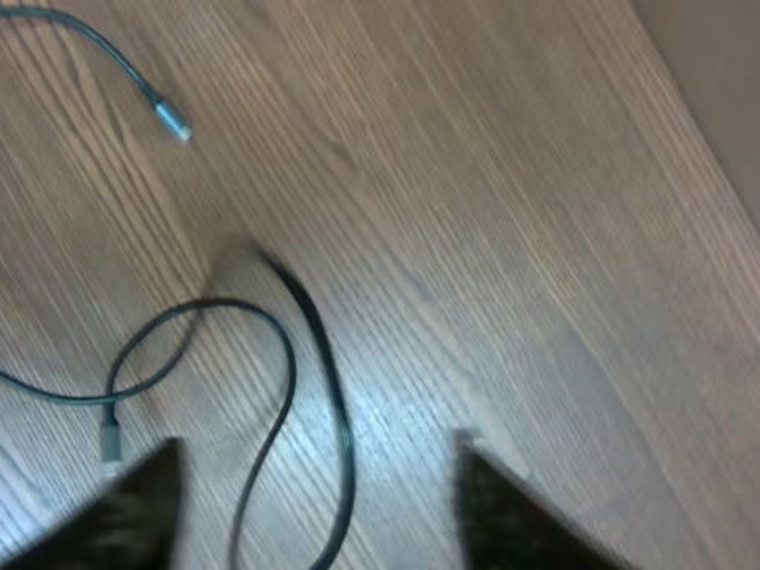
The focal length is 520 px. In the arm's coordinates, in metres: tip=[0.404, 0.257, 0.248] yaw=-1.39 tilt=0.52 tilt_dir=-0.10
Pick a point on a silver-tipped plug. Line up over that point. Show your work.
Silver-tipped plug: pixel (173, 119)
Going straight down, the gripper lands at: (266, 351)
Gap right in the picture ≈ -0.065 m
Gap up in the picture ≈ 0.153 m
Picture right, in the arm's axes = (cos(yaw), sin(yaw)) = (cos(-1.39), sin(-1.39)) = (0.180, -0.984)
Picture up, in the arm's axes = (-sin(yaw), cos(yaw)) = (0.984, 0.180)
Move = gap right × picture right + gap up × picture up = -0.065 × (0.180, -0.984) + 0.153 × (0.984, 0.180) = (0.139, 0.091) m
New position = tip + move = (0.404, 0.257) + (0.139, 0.091) = (0.543, 0.348) m
Length of the move = √(0.139² + 0.091²) = 0.166 m
Already lined up (within 0.02 m)? 0.166 ≥ 0.02, so no
